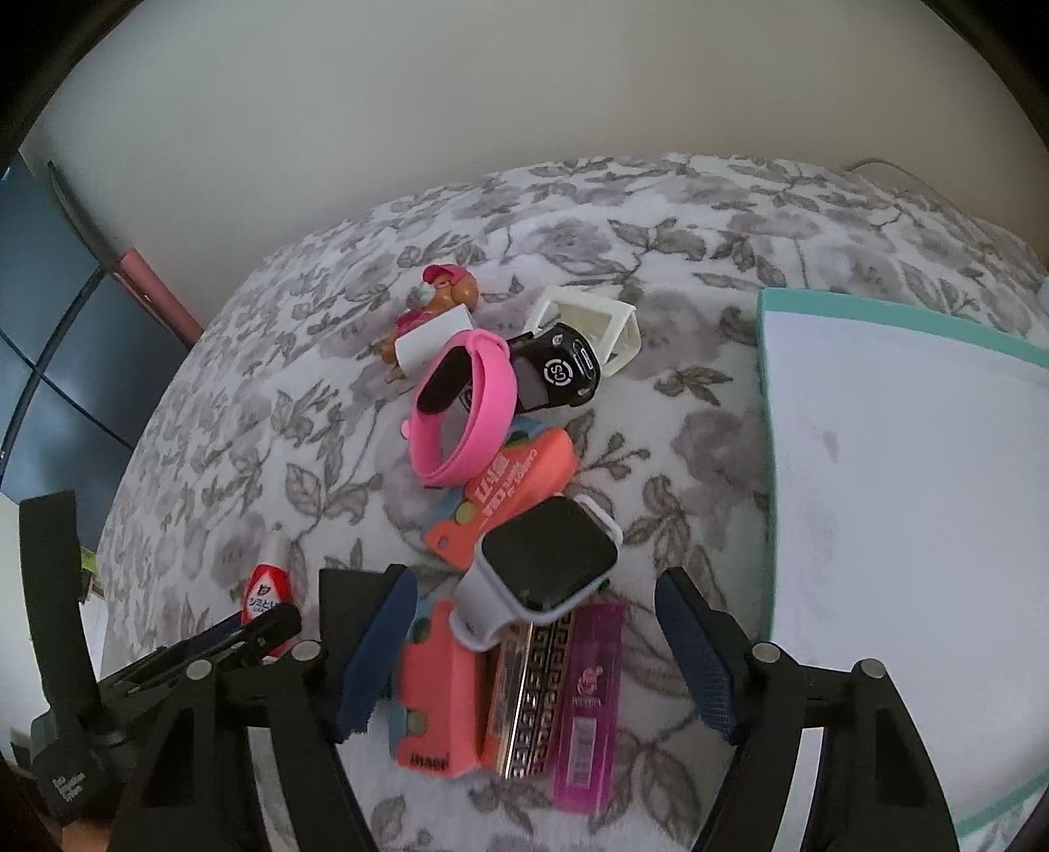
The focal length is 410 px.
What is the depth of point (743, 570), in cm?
13.3
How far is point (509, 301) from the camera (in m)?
0.243
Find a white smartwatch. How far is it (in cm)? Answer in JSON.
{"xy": [541, 563], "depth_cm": 11.5}
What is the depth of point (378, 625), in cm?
8.2
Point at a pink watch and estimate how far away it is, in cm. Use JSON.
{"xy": [475, 359], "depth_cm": 14.4}
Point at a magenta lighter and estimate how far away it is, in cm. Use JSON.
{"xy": [588, 702], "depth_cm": 11.9}
